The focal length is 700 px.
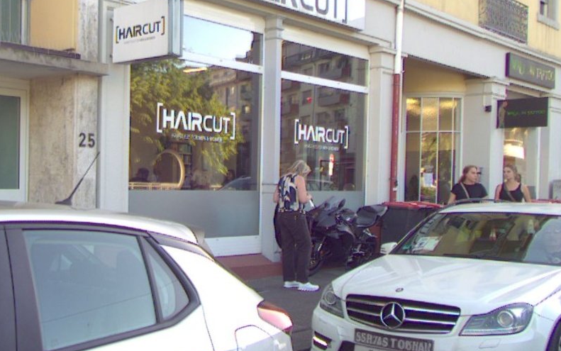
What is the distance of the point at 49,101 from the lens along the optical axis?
7.67 meters

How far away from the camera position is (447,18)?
14.5m

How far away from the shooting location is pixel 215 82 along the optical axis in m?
16.4

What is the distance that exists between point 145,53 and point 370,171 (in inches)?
246

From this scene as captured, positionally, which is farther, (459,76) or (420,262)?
(459,76)

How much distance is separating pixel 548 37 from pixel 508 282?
14.8 m

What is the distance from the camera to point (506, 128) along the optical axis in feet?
56.3

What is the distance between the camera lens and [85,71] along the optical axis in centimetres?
749

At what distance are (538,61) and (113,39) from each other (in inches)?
517

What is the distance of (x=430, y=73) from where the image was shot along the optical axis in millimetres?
16553

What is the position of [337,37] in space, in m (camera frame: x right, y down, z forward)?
(0.87, -2.15, 11.99)

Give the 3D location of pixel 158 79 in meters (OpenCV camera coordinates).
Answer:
(-2.70, -2.06, 15.56)

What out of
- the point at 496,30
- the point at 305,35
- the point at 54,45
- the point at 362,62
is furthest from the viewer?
the point at 496,30

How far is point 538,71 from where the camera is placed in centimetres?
1823

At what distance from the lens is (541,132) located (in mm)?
19742

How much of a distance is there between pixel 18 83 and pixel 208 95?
341 inches

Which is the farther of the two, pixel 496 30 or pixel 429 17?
pixel 496 30

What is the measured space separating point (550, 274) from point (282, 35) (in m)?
5.71

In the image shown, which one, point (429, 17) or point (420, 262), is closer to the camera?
point (420, 262)

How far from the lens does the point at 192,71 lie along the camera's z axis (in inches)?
624

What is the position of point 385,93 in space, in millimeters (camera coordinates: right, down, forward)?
(1704, -1357, 12837)

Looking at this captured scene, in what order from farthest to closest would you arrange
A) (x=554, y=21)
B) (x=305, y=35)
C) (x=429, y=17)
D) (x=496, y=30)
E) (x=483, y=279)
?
(x=554, y=21), (x=496, y=30), (x=429, y=17), (x=305, y=35), (x=483, y=279)

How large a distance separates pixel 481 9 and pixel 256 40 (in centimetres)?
710
